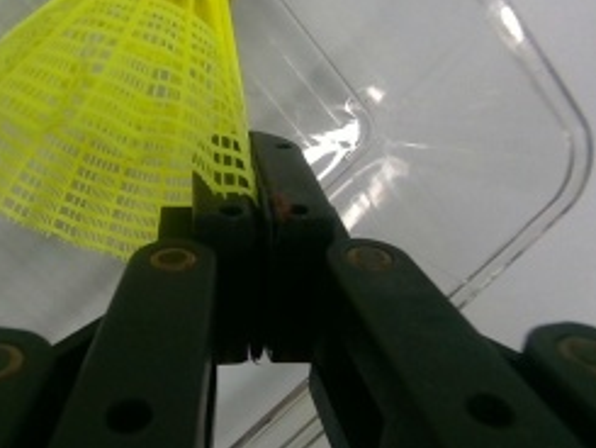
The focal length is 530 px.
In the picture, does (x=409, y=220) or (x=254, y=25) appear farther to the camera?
(x=409, y=220)

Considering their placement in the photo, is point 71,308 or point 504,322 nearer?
point 71,308

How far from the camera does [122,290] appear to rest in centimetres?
7.0

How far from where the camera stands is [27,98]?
0.314ft

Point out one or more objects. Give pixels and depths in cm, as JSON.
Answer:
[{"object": "ribbed tray floor", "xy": [451, 140], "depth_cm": 17.3}, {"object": "held shuttlecock", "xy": [100, 103], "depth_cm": 9.9}]

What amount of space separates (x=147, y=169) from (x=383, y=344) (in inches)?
2.43

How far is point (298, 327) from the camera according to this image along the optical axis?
91 mm

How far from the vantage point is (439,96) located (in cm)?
16.8

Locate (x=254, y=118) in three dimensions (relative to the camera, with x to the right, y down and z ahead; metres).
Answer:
(-0.013, -0.030, 0.151)

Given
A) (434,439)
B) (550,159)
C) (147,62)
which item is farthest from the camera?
(550,159)

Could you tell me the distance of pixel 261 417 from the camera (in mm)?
177

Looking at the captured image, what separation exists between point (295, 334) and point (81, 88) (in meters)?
0.06

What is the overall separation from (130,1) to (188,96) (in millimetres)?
22

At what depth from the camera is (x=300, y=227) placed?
0.09 m

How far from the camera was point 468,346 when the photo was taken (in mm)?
66

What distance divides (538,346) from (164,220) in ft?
0.20

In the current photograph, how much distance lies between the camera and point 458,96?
17.0 centimetres

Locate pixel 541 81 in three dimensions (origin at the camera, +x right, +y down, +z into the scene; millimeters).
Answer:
(75, -45, 178)
